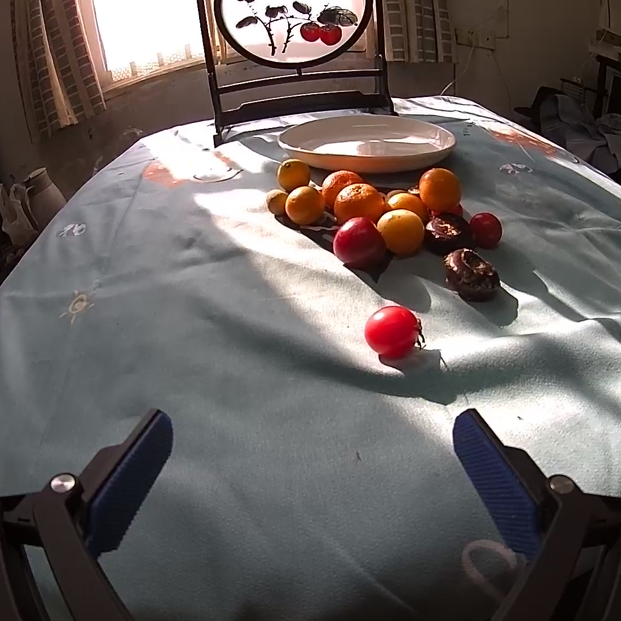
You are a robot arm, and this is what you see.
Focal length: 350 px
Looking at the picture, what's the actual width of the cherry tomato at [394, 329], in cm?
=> I'd put it at 3.1 centimetres.
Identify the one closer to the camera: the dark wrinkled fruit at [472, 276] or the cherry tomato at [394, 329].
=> the cherry tomato
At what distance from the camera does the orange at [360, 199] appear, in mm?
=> Maybe 286 millimetres.
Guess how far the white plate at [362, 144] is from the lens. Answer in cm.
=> I'd say 48.9 centimetres.
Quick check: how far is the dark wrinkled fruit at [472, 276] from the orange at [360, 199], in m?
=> Around 0.120 metres.
